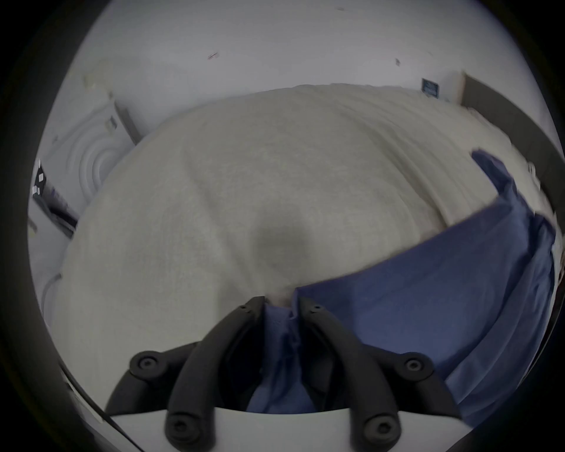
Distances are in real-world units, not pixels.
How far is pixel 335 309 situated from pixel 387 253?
0.059 m

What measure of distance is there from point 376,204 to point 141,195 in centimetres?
34.3

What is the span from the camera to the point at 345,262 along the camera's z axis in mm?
117

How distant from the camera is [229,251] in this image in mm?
136

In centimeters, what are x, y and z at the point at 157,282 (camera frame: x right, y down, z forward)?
(-12.3, 5.5, 12.8)

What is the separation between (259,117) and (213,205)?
25.7 centimetres

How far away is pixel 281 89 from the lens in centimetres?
54.2

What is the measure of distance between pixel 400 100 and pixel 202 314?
73.3 centimetres

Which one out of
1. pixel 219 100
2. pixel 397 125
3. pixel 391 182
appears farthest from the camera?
pixel 219 100

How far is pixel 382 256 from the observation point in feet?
0.374

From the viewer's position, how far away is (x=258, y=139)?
238 mm

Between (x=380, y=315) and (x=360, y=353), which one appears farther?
(x=380, y=315)

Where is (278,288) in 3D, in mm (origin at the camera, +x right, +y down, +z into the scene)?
(-3, 44, 114)

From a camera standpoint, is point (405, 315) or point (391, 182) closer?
point (405, 315)

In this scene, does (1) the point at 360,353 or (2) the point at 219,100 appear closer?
(1) the point at 360,353

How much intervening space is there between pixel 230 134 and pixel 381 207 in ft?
0.926

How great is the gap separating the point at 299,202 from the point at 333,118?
0.224m

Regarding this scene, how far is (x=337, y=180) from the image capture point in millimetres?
164

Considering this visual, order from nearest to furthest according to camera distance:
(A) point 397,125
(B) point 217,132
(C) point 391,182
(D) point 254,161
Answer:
(C) point 391,182
(D) point 254,161
(A) point 397,125
(B) point 217,132

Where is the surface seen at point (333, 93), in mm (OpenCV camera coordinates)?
(163, -429, 411)

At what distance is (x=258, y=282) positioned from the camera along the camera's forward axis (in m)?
0.119

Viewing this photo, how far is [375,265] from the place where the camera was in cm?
11.2

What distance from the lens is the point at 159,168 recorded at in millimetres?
258
